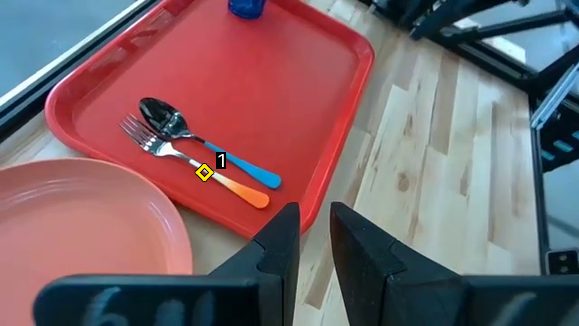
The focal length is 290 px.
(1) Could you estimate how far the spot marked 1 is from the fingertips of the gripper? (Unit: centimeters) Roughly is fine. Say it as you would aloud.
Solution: twenty-nine centimetres
